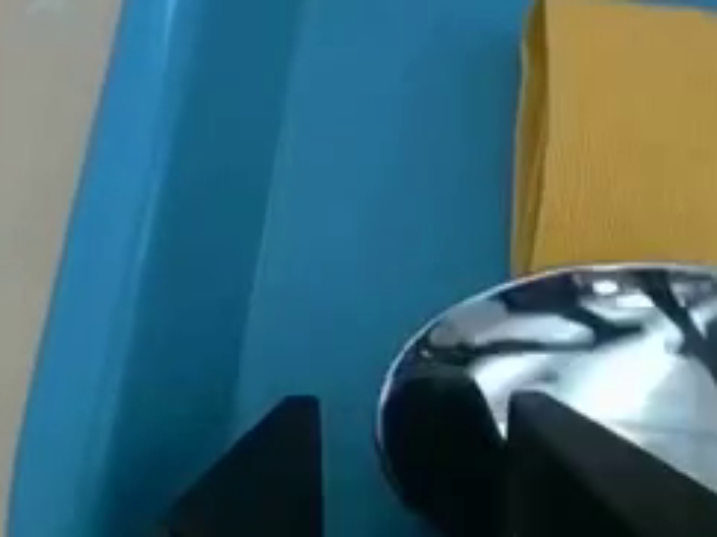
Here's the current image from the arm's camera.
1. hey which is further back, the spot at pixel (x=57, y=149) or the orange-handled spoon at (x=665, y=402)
The spot at pixel (x=57, y=149) is deeper.
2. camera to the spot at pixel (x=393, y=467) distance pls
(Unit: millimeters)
Estimated at 107 millimeters.
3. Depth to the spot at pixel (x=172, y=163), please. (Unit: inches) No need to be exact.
The depth is 5 inches.
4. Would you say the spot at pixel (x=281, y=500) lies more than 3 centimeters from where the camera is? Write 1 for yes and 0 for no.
1
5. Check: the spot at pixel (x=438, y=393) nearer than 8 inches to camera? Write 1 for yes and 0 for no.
1
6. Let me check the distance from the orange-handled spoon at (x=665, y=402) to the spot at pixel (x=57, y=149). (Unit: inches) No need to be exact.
I'd say 3 inches.
